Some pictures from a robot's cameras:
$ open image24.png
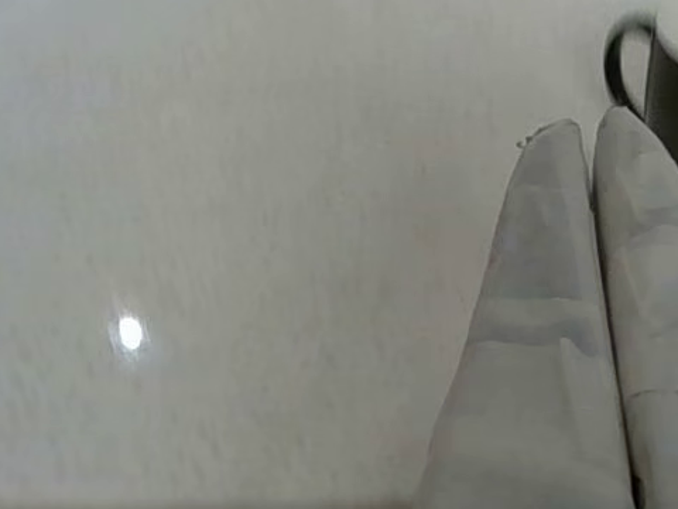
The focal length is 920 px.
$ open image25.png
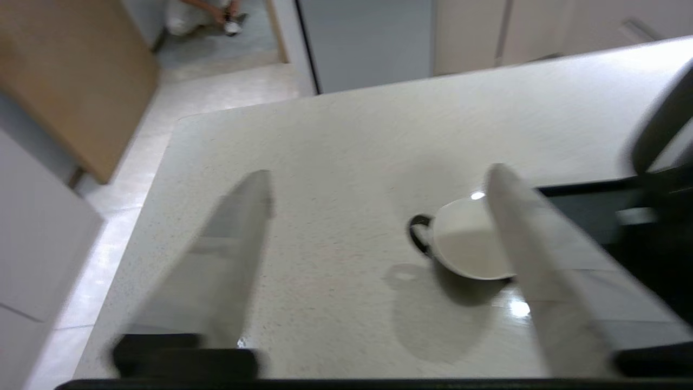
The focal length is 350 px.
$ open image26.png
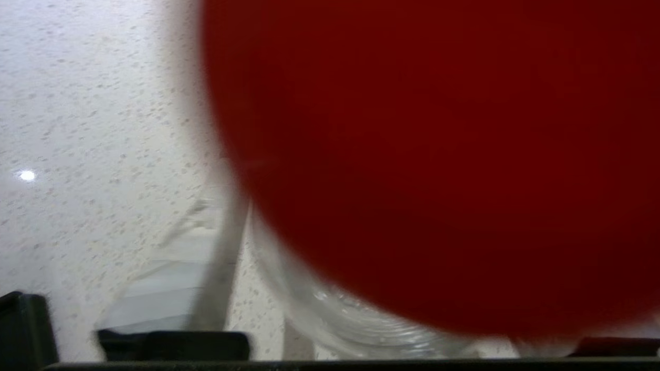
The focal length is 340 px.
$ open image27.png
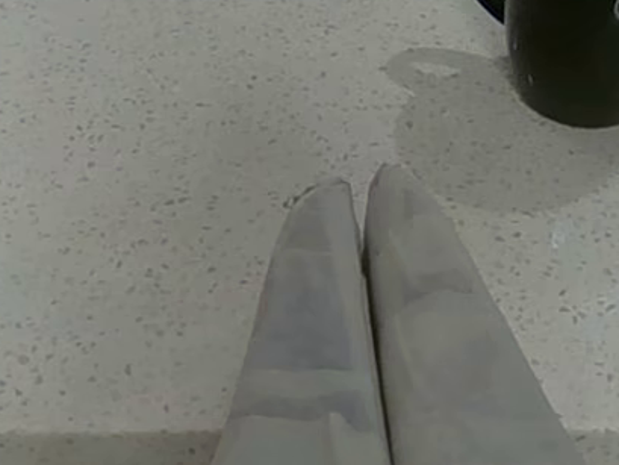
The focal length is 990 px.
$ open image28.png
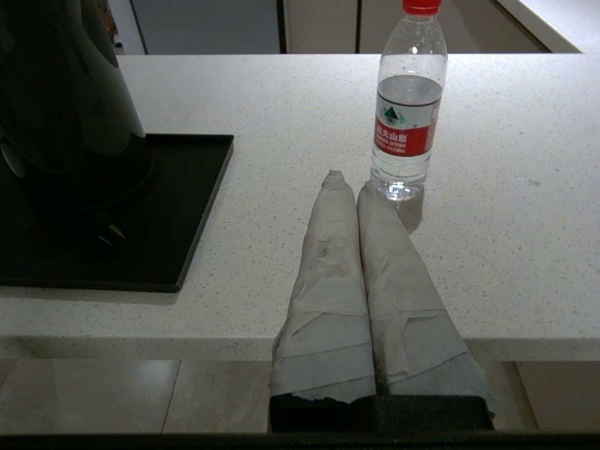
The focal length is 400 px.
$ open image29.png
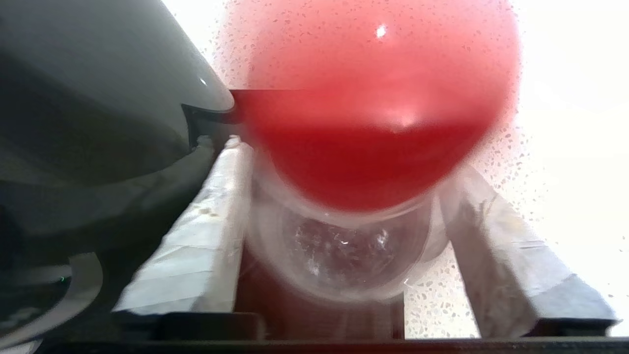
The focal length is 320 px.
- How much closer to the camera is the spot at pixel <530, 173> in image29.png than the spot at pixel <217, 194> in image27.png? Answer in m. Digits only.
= 0.191
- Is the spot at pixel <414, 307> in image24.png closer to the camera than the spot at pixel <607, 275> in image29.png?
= no
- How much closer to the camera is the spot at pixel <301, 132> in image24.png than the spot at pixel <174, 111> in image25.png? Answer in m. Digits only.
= 1.752
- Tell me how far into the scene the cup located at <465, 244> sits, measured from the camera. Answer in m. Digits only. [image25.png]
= 0.348
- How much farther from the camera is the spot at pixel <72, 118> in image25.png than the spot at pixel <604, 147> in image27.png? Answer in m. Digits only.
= 1.246
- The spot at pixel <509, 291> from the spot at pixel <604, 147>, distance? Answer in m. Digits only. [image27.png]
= 0.101
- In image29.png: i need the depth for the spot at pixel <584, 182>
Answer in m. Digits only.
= 0.229
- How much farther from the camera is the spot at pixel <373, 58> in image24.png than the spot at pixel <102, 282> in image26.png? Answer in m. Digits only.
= 0.378
